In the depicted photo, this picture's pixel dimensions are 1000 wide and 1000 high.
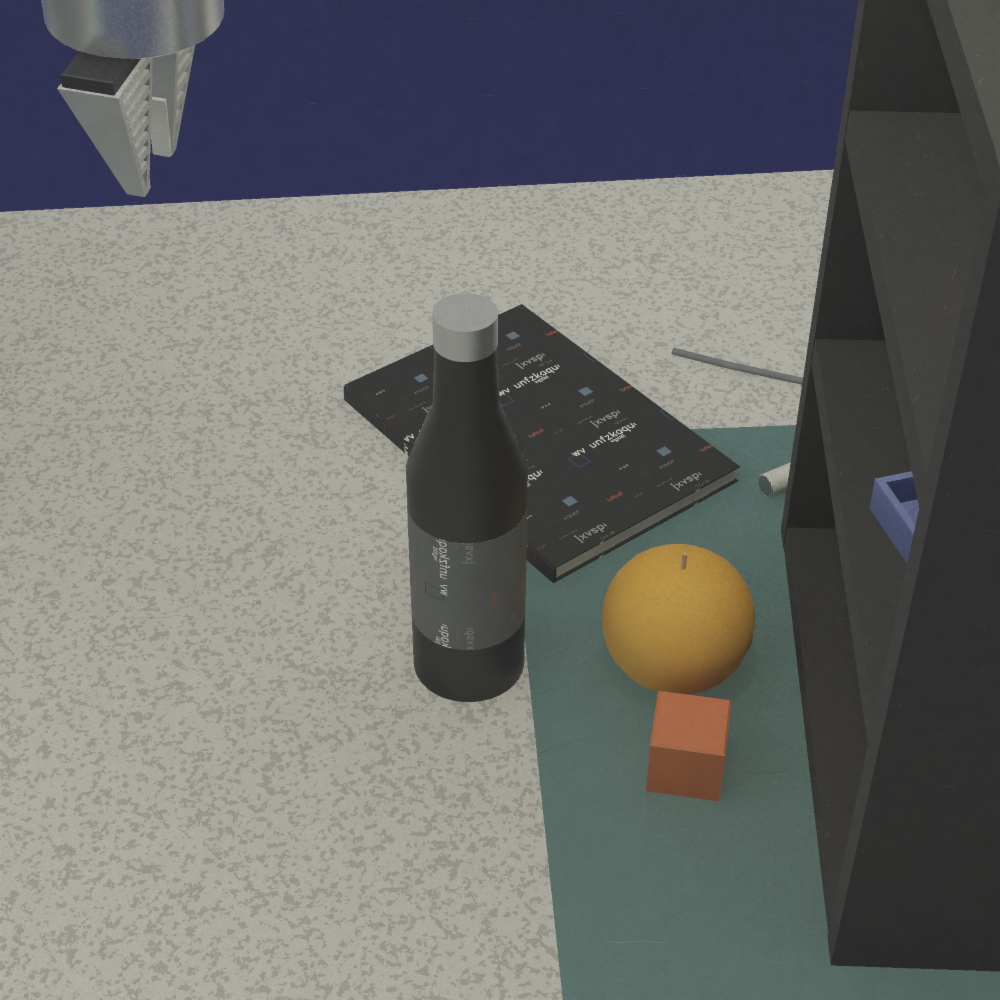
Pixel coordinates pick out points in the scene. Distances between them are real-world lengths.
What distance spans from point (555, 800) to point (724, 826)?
85mm

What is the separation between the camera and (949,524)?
0.642 metres

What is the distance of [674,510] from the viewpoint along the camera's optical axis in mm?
1056

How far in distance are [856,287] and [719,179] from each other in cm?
44.3

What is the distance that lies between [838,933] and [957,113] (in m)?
0.385

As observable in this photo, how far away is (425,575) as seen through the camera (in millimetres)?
896

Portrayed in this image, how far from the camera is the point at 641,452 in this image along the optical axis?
108.1cm

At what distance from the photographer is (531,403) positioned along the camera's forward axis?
111.5 cm

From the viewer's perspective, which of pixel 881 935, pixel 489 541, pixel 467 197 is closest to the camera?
pixel 881 935

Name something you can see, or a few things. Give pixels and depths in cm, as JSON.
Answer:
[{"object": "book", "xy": [568, 441], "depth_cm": 108.8}]

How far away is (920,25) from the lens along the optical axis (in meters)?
0.817

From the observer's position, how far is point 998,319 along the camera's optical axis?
58.2cm

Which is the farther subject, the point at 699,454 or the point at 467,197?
the point at 467,197

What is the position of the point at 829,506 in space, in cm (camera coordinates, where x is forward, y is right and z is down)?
(101.3, 18.6, 0.4)

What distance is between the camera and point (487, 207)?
1.306m

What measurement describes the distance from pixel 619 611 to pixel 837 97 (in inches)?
92.09

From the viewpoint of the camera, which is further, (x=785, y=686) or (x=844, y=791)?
(x=785, y=686)

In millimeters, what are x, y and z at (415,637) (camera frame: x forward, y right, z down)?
(941, -44, 72)
